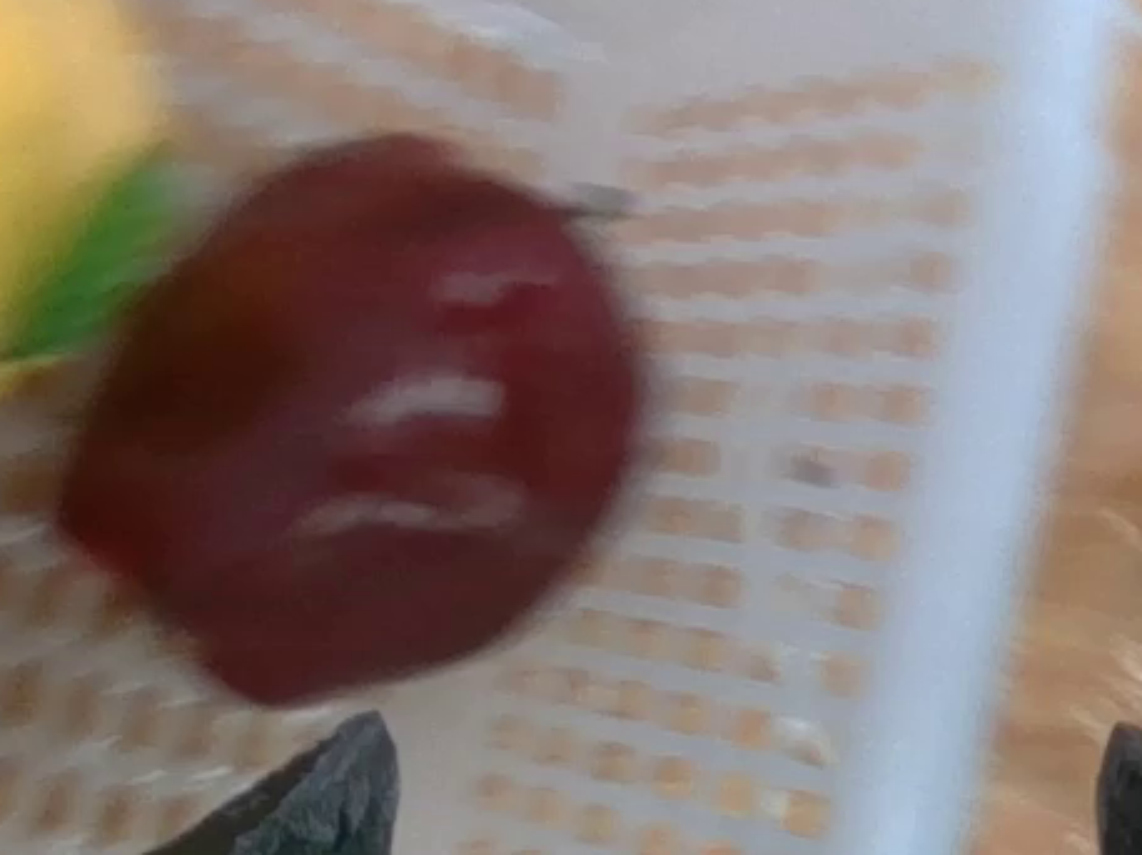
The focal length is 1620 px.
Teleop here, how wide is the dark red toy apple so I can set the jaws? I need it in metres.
0.082
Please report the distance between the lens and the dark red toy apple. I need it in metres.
0.220
